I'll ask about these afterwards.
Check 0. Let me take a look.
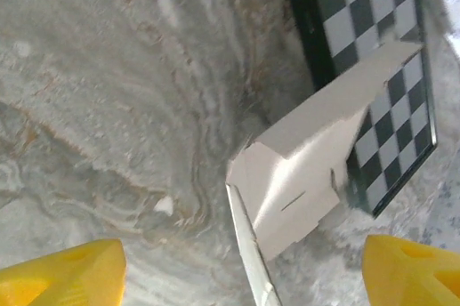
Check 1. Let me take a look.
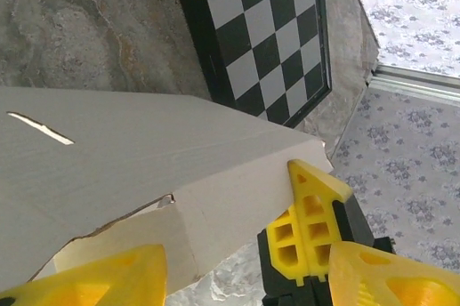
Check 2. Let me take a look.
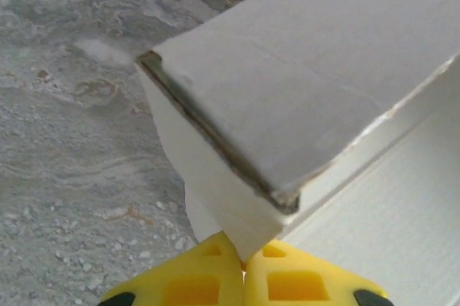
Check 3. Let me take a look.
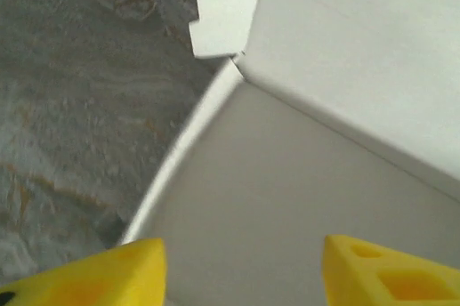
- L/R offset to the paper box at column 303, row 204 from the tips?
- For the paper box at column 303, row 204: 0.037 m to the right.
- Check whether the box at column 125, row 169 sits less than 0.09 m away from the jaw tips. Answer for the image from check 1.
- yep
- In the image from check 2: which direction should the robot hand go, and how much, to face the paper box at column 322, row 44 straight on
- 0.015 m to the right and 0.057 m up should do it.
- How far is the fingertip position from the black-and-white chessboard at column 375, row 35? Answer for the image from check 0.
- The black-and-white chessboard at column 375, row 35 is 0.377 m away.
